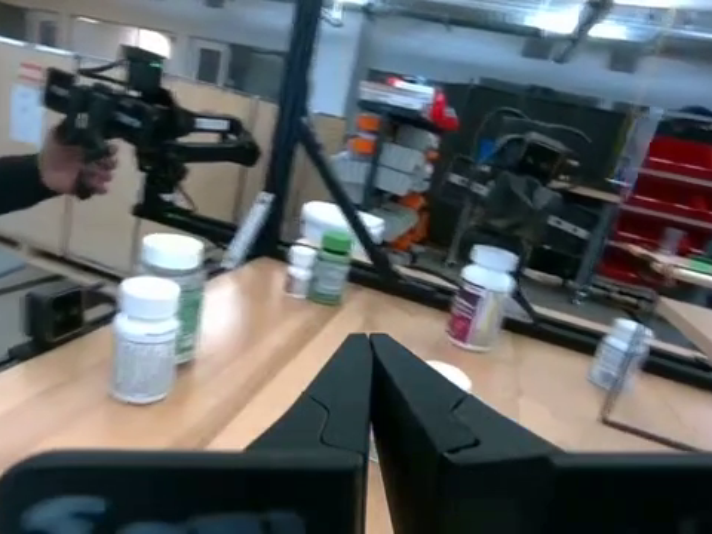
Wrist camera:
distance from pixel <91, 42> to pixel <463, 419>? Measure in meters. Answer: That's roughly 4.755 m.
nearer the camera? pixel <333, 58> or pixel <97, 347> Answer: It's pixel <97, 347>.
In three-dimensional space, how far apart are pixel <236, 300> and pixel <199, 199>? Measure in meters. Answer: I get 2.230 m.
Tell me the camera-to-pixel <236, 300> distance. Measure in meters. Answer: Depth: 0.611 m.
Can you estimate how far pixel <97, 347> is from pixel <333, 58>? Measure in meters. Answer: Estimated: 5.137 m.
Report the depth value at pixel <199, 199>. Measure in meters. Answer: Its depth is about 2.671 m.
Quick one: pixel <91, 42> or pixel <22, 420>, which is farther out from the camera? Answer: Pixel <91, 42> is deeper.
